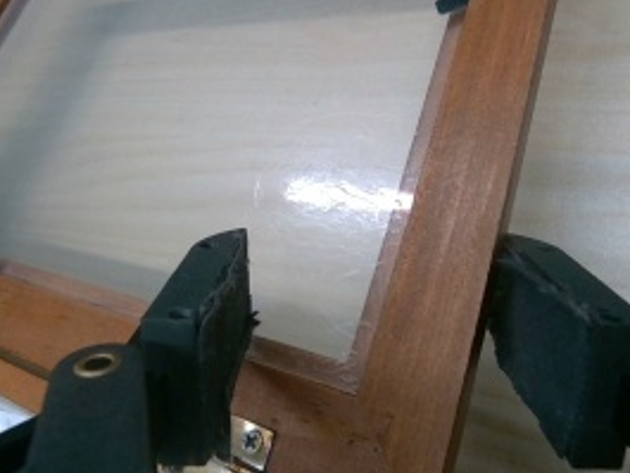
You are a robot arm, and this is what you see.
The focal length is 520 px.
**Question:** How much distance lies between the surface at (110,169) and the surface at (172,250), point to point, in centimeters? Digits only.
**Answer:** 6.3

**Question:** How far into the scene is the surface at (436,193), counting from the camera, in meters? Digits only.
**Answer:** 0.091

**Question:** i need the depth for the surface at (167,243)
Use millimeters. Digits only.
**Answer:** 197

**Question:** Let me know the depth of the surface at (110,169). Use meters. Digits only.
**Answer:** 0.231

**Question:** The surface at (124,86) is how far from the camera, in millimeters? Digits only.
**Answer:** 253

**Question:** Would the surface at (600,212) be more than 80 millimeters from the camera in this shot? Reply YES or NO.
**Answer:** YES.

